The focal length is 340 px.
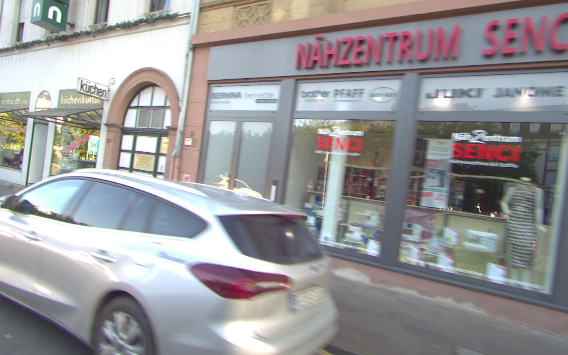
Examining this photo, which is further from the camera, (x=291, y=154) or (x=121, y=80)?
(x=121, y=80)

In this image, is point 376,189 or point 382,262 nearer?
point 382,262

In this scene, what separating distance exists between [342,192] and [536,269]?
3.28m

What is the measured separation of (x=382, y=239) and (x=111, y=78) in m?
8.84

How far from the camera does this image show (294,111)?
7013 millimetres

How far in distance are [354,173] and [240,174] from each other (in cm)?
340

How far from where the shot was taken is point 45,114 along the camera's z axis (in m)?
10.9

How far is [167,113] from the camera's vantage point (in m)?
9.30

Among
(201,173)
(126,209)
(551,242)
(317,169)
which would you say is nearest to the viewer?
(126,209)

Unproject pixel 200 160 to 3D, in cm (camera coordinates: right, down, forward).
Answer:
(-199, -38, 825)

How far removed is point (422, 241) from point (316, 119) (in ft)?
10.1

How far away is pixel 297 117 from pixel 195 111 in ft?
9.24

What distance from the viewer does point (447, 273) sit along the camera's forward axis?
17.5 feet

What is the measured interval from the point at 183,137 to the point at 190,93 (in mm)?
1054

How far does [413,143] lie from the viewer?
575 centimetres

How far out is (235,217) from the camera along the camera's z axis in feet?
7.75

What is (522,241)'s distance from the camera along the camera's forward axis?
5.17 metres

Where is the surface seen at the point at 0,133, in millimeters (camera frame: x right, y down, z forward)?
(-11732, -1733, 14444)

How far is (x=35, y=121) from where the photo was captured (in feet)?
41.8

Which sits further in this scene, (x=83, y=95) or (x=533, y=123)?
(x=83, y=95)

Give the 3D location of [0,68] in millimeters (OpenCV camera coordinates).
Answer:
(-11752, -4340, 14518)

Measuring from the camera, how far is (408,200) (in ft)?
18.8

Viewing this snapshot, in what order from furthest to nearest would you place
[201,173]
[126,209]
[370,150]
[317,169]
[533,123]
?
[370,150], [317,169], [201,173], [533,123], [126,209]
